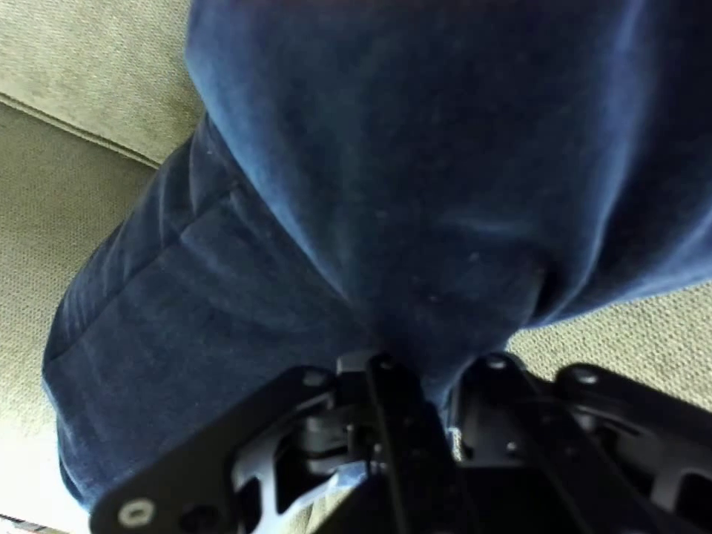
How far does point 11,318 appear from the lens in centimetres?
43.1

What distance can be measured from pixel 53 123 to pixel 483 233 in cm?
52.1

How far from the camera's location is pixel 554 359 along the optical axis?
35.4 centimetres

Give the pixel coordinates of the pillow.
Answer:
[446,171]

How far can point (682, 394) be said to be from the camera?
1.011ft

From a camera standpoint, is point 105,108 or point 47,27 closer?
point 47,27

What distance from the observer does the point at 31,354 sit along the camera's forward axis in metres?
0.43

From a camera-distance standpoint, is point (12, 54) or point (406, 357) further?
point (12, 54)

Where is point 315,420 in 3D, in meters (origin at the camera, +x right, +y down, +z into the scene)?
(-0.008, 0.031, 0.111)

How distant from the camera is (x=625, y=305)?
0.33 metres

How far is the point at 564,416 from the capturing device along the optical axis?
0.10 m

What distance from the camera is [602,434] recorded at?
4.72 inches

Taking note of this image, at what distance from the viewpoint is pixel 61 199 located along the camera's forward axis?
19.23 inches

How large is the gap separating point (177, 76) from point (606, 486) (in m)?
0.49

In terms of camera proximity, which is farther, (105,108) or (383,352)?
(105,108)

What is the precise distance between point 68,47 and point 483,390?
19.16 inches

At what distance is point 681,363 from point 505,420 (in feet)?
0.83

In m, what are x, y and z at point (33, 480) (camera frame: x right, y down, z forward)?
(-0.276, 0.184, 0.447)
